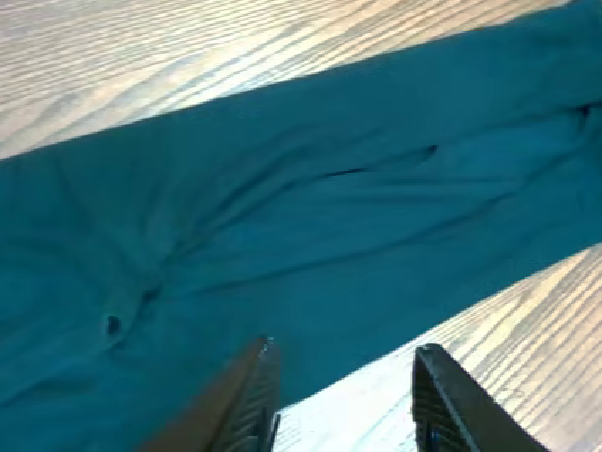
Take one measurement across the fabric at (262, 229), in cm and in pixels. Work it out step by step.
Actual size ≈ 21.8 cm
Endpoints: (226, 99), (308, 394)
Size in pixels = √((308 − 226)² + (394 − 99)²) = 306 px
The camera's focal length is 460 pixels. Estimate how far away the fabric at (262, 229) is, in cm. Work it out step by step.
Distance from the camera = focal length × actual size ÷ size in pixels = 460 × 21.8 ÷ 306 = 32.8 cm
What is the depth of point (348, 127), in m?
0.37
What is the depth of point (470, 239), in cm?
36.5
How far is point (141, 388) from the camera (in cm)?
27.8
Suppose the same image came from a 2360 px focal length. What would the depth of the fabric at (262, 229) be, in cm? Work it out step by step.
Distance from the camera = focal length × actual size ÷ size in pixels = 2360 × 21.8 ÷ 306 = 168.1 cm
